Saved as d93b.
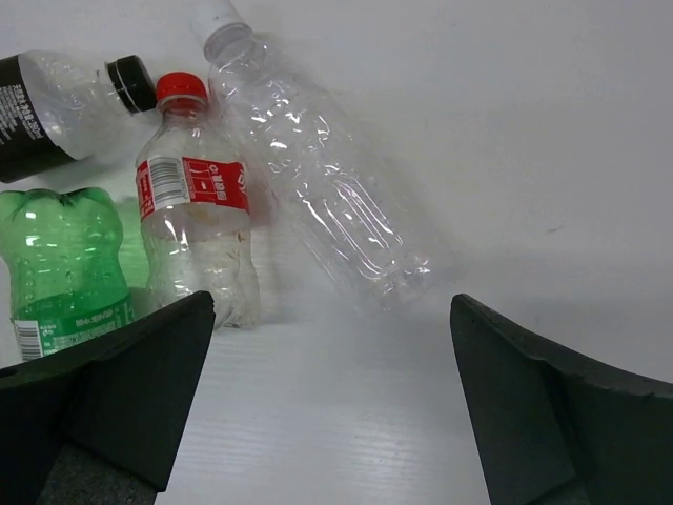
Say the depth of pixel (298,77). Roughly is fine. 28 cm
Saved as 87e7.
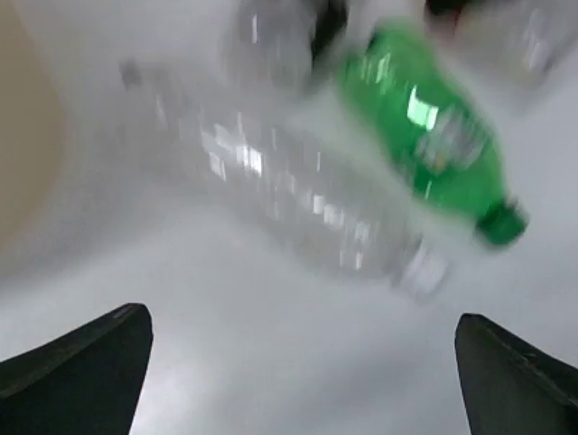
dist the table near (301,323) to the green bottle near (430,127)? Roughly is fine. 14 cm
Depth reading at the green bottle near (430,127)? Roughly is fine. 33 cm
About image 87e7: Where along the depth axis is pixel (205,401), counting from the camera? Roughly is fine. 33 cm
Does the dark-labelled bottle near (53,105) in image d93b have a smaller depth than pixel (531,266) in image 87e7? yes
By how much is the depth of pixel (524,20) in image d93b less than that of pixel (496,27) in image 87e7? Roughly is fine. 8 cm
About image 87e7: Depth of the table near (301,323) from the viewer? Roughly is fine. 34 cm
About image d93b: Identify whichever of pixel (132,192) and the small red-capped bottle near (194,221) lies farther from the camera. pixel (132,192)
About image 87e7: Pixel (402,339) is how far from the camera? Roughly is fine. 35 cm
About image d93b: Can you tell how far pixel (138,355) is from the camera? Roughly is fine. 10 cm
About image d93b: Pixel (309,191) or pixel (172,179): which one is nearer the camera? pixel (172,179)
